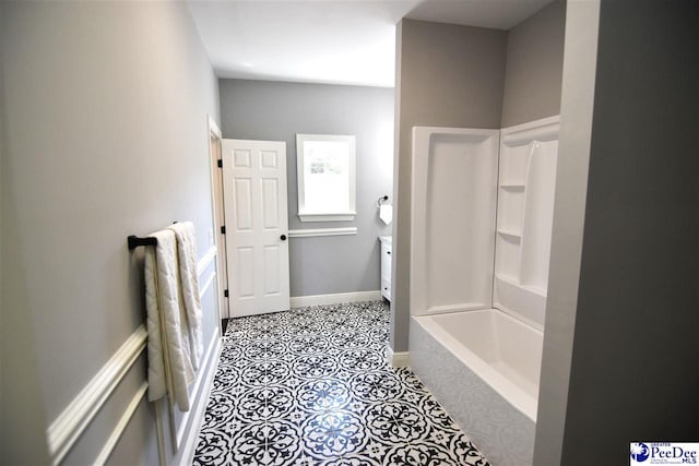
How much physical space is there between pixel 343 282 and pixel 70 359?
11.0 ft

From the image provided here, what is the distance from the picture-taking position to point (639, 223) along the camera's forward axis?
1.11 metres

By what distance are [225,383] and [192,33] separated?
2544 millimetres

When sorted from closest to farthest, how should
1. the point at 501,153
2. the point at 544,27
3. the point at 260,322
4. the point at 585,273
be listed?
the point at 585,273 < the point at 544,27 < the point at 501,153 < the point at 260,322

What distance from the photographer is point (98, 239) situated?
0.94m

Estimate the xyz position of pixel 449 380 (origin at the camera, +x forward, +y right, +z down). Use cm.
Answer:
(209, 64, 95)

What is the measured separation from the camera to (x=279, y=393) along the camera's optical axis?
7.64ft

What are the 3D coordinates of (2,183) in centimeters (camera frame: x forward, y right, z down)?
(60, -65, -9)

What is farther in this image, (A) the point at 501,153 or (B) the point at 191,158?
(A) the point at 501,153

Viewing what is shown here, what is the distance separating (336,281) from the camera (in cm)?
404

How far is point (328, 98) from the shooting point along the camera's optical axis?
372 cm

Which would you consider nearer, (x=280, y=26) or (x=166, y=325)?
(x=166, y=325)

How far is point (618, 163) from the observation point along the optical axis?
3.43ft

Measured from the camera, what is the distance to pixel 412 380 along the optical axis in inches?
98.0

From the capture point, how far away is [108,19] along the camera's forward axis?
103 centimetres

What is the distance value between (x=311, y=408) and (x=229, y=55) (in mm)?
2932

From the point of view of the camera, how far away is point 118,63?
3.57ft

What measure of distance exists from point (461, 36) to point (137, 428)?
296cm

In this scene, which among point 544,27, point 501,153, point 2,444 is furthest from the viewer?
point 501,153

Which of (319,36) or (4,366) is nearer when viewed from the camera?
(4,366)

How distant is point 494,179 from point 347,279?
2.15 metres

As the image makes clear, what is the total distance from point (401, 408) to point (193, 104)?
8.22 ft

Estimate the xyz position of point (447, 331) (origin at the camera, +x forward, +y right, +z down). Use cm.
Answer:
(251, 76, 76)
